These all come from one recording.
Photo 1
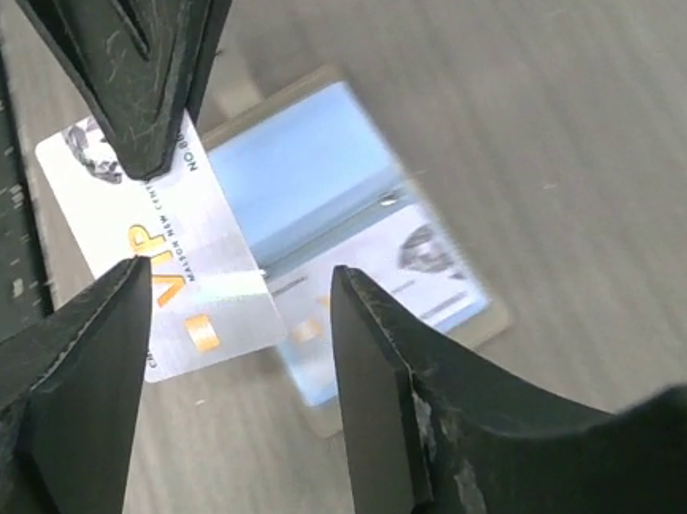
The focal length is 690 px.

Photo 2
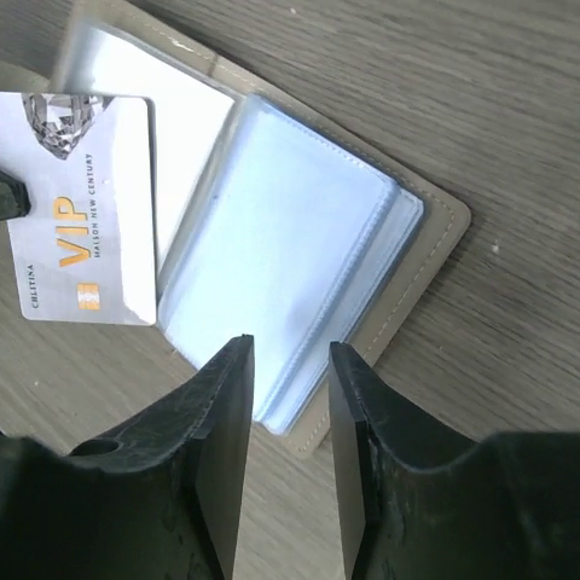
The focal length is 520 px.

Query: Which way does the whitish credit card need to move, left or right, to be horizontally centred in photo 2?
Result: Right
